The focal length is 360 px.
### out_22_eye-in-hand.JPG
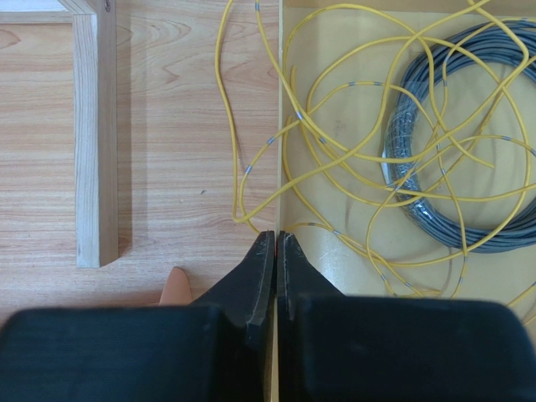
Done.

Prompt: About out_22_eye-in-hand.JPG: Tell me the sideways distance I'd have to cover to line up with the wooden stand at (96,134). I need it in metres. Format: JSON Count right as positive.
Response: {"right_m": -0.086}

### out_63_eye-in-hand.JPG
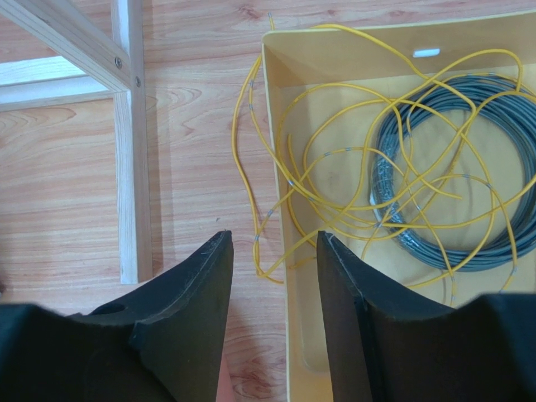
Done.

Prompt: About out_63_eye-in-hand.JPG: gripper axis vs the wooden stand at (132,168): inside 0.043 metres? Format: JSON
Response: {"answer": false}

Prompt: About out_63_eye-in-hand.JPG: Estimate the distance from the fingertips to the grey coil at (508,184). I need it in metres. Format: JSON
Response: {"answer_m": 0.171}

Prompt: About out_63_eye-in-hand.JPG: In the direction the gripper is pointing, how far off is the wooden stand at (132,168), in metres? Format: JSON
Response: {"answer_m": 0.078}

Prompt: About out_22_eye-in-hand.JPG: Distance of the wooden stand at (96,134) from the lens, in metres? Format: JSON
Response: {"answer_m": 0.174}

